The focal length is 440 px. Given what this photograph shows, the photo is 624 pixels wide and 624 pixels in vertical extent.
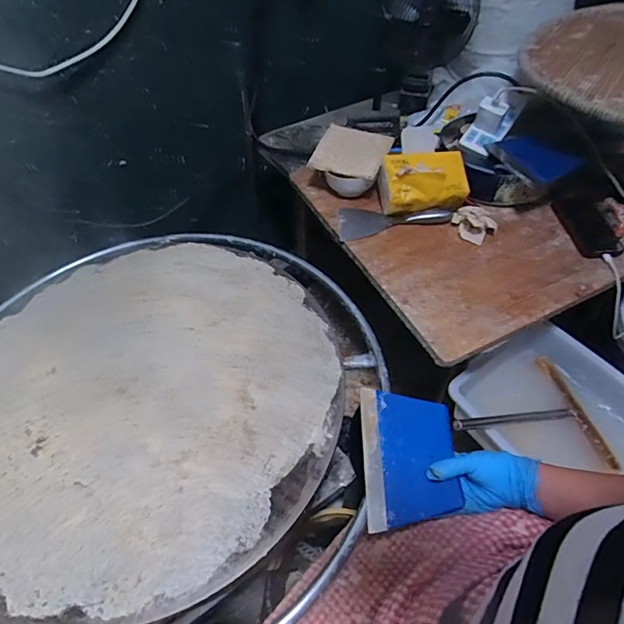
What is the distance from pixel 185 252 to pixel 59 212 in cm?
44.5

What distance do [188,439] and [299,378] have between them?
172mm

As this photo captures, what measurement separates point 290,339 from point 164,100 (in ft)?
2.250

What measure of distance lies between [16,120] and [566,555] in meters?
1.088

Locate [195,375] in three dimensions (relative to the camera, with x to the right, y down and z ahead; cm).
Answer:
(-17.0, 9.4, 64.2)

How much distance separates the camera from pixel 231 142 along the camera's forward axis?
1160mm

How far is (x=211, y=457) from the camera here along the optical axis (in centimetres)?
56.5

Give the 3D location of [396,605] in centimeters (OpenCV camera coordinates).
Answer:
(9.7, 33.6, 50.1)

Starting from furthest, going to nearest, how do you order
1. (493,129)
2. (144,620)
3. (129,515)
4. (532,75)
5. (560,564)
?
1. (493,129)
2. (532,75)
3. (129,515)
4. (144,620)
5. (560,564)

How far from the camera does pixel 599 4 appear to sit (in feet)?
2.890

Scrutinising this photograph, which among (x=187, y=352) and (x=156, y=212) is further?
(x=156, y=212)

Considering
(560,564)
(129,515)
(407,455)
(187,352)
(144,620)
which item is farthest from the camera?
(187,352)

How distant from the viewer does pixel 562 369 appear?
0.860 metres

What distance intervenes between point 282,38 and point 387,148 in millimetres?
441

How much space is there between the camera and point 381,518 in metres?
0.537

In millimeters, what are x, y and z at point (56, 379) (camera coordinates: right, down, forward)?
(-375, 99, 644)

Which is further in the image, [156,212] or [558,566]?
[156,212]

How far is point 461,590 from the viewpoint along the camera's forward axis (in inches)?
16.93

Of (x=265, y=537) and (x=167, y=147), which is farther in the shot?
(x=167, y=147)

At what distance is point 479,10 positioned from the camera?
959 millimetres

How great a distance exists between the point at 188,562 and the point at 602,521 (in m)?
0.410

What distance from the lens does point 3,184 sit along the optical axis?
93.0 cm

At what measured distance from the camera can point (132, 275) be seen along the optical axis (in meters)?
0.770
